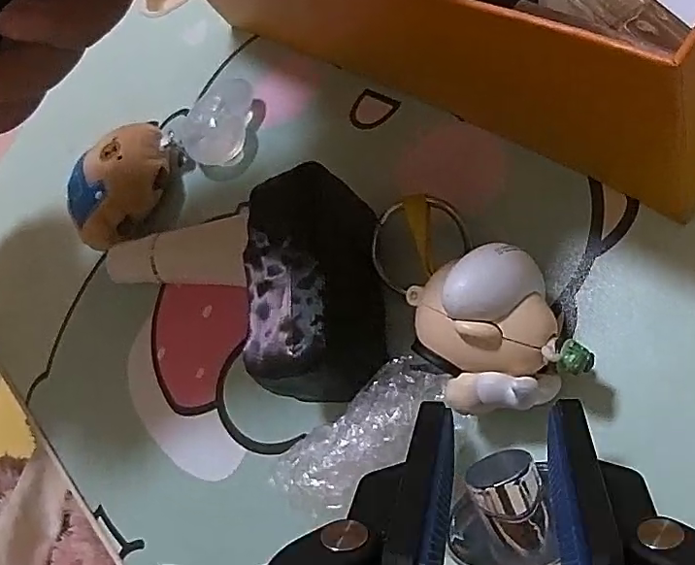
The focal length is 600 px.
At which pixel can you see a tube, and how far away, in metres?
(180, 254), 0.214 metres

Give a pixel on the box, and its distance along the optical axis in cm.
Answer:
(597,94), 11.2 cm

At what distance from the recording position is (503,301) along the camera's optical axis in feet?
0.419

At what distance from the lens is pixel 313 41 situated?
0.705 ft

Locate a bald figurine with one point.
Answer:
[495,308]

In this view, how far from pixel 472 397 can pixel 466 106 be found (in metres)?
0.090

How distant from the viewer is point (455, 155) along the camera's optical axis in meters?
0.185

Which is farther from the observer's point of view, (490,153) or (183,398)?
(183,398)

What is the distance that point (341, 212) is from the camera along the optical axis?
0.527 feet

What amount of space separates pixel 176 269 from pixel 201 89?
0.105 meters

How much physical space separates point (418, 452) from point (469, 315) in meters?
0.039

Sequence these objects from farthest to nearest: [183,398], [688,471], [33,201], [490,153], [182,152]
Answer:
[33,201] → [182,152] → [183,398] → [490,153] → [688,471]

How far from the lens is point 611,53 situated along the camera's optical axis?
0.095 m

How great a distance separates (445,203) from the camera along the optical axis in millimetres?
163

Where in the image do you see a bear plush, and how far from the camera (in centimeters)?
[121,182], 23.4 centimeters

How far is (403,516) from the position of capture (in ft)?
0.282

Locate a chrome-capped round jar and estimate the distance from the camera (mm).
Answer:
[512, 512], 113 mm

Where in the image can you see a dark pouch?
[306,279]

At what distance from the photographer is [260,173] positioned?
0.229 metres

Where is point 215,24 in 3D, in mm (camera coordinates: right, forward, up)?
(-76, 292, 133)

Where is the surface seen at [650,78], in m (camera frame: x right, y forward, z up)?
(0.053, 0.093, 0.038)

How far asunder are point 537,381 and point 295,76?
169 mm

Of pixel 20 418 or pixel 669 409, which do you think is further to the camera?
pixel 20 418
